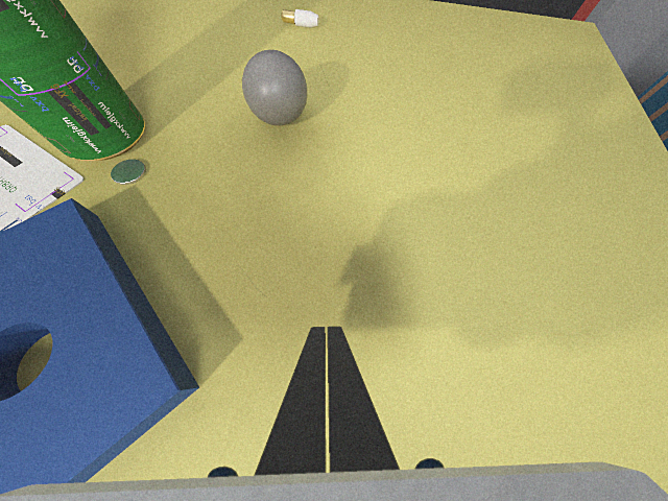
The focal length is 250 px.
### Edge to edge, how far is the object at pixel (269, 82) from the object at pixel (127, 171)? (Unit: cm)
8

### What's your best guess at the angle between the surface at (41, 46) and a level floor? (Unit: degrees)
90

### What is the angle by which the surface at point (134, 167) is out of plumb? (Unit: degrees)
90

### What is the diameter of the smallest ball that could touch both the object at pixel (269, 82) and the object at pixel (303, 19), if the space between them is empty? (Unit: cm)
11

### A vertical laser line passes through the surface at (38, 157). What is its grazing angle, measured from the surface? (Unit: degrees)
90

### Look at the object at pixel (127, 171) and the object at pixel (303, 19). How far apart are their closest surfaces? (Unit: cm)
20

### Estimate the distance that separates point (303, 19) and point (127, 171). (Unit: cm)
21

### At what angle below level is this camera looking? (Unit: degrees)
64

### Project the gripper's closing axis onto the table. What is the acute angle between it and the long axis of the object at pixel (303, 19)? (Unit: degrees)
11

